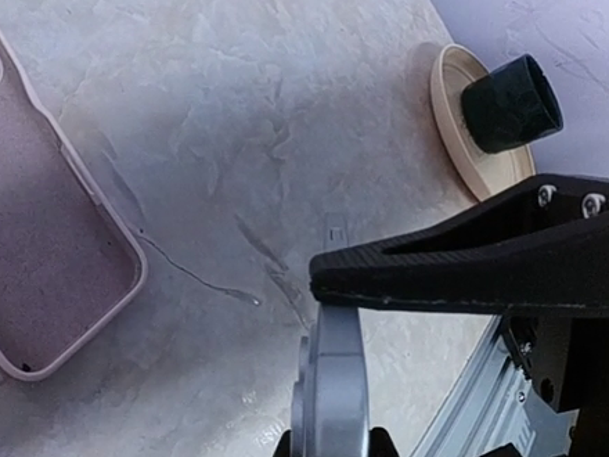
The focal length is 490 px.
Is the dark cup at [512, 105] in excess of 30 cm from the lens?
yes
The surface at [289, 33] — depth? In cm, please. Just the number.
32.9
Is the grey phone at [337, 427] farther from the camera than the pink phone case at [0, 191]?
no
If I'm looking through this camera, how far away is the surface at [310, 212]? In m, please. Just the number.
0.291
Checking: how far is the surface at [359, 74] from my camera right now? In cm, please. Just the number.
37.5
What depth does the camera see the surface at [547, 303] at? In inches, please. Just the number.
3.2
